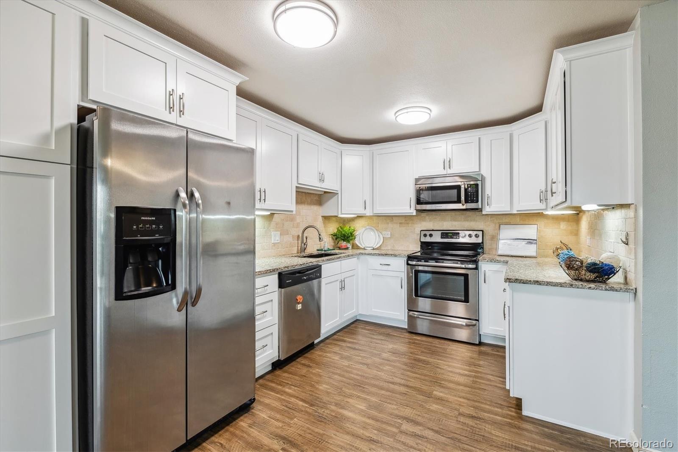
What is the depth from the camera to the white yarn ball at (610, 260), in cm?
190.9
